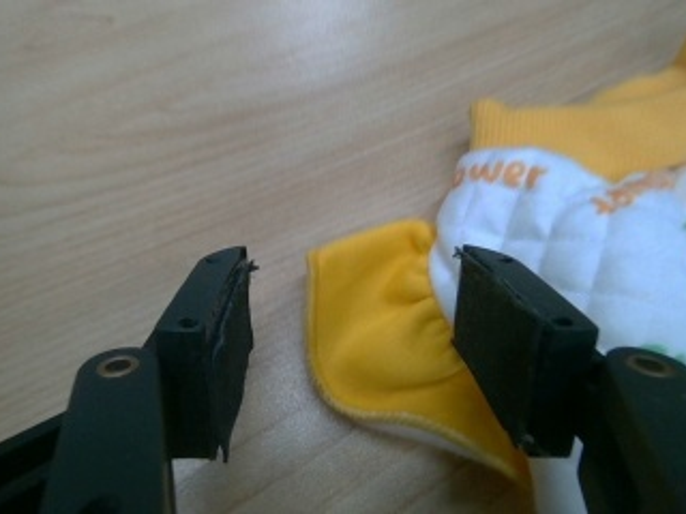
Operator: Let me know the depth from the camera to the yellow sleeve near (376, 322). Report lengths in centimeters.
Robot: 9.9 centimeters
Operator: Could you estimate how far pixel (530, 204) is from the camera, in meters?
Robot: 0.099 meters
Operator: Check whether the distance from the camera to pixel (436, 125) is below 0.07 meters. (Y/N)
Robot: N
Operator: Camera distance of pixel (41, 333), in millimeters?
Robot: 112 millimeters
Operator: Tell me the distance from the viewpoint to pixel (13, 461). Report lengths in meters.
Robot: 0.057 meters
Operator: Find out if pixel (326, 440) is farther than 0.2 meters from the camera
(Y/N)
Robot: N
